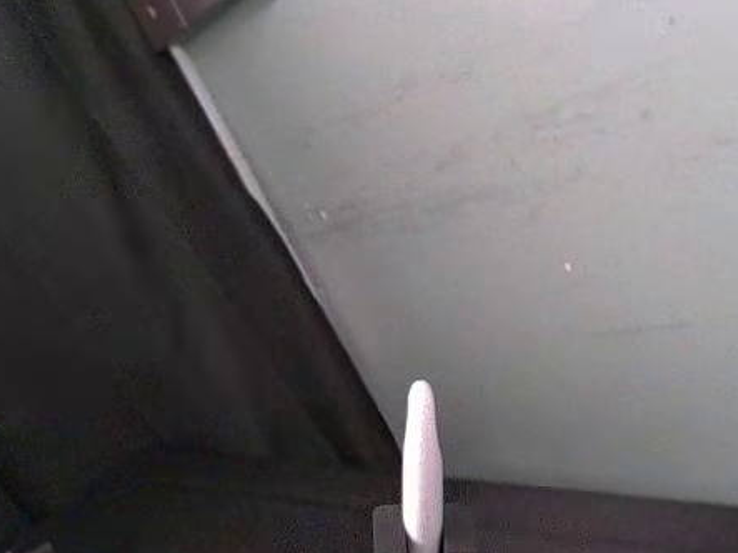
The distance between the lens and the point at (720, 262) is 62.8 centimeters.
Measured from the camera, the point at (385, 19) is 70.4 centimeters away.
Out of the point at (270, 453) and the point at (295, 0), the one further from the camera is the point at (270, 453).
